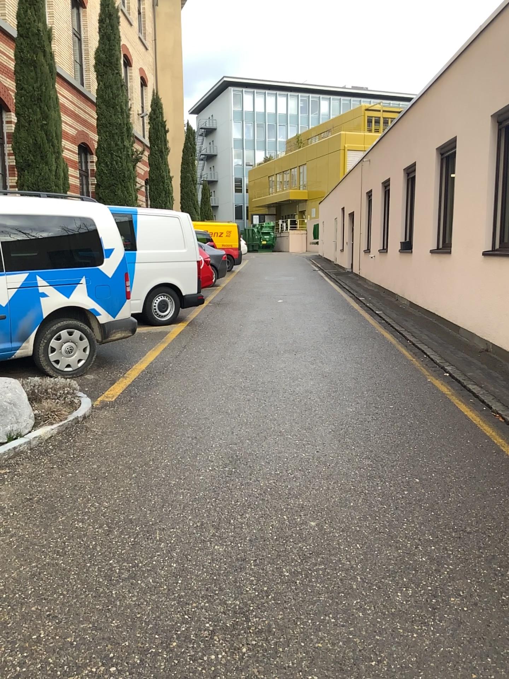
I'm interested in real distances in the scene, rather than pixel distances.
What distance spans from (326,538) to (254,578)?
1.66ft

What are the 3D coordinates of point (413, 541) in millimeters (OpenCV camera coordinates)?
(814, 1062, 2867)

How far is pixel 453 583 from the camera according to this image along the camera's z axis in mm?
2531

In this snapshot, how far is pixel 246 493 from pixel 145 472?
694mm

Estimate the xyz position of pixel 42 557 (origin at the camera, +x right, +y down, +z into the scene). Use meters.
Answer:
(-1.00, 1.06, 2.67)

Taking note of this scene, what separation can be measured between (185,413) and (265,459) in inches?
41.3

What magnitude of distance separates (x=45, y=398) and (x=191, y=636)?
8.96 ft

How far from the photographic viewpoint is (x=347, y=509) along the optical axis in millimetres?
3189

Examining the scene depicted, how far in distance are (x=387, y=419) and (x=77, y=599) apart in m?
2.93

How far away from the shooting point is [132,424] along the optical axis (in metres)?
4.41

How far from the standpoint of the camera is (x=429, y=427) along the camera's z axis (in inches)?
176

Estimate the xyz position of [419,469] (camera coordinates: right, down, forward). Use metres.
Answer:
(1.09, 0.91, 3.72)

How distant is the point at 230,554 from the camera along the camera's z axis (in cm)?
272

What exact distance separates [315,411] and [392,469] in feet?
3.77

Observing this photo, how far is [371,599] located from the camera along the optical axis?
241 cm

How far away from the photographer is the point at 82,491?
11.0 feet

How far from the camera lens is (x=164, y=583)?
2.49 meters

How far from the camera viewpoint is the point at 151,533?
9.49 ft
